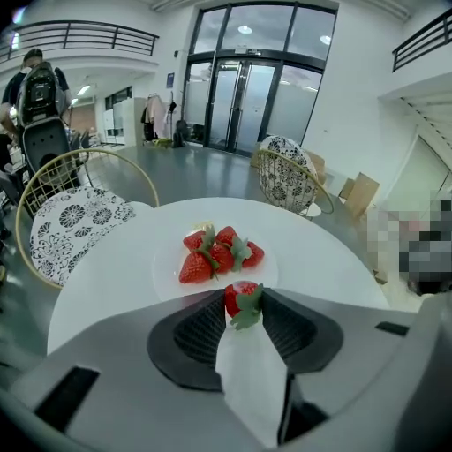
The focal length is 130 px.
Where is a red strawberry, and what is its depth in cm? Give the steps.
Position in the image: (254, 259)
Edge pixels: (251, 267), (256, 245)
Size in the image = √((256 - 251)² + (267 - 245)²) = 23 px
Real size ≈ 2.8 cm
Distance = focal length · real size / size in the image = 130 · 2.8 / 23 = 15.8 cm
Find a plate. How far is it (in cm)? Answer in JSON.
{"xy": [170, 254], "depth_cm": 15.3}
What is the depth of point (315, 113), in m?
2.021
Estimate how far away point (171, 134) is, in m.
2.905
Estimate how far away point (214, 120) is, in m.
2.981
